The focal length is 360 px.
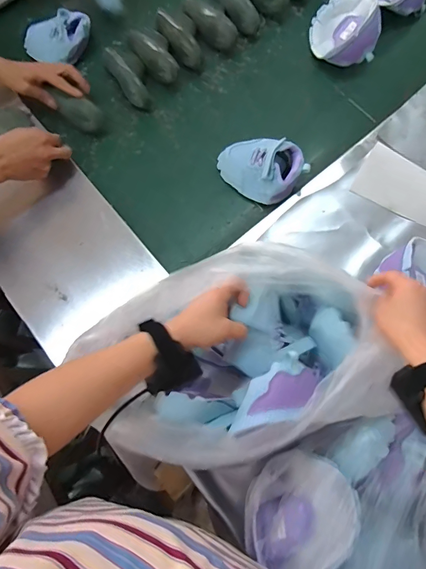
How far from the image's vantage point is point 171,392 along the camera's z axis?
1.422ft

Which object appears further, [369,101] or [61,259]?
[369,101]

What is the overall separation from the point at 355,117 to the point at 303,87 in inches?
5.12

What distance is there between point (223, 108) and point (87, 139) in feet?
0.957

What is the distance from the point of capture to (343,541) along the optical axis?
1.237ft

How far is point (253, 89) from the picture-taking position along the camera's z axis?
30.62 inches

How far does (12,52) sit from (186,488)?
957 millimetres

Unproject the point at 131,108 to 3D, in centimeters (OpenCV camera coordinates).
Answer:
(-17.7, -38.0, 77.9)

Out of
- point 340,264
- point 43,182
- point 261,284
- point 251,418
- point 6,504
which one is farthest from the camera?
point 43,182

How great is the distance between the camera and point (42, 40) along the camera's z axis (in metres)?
0.809

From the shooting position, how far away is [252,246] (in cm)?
50.0

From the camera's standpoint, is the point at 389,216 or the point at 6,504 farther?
the point at 389,216

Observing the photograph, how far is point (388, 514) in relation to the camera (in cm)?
37.5

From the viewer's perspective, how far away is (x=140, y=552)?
234 millimetres

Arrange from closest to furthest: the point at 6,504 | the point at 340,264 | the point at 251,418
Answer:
the point at 6,504, the point at 251,418, the point at 340,264

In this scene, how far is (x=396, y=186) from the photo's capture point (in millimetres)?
662

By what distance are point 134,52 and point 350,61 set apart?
0.460 meters

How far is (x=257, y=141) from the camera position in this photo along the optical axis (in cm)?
69.3

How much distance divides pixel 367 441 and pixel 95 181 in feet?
2.103

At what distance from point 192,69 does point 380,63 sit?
1.329 ft

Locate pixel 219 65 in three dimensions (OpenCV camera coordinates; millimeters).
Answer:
(15, -487, 803)

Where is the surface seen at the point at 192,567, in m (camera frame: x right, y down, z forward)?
(-0.014, 0.186, 0.238)

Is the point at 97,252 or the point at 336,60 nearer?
the point at 97,252
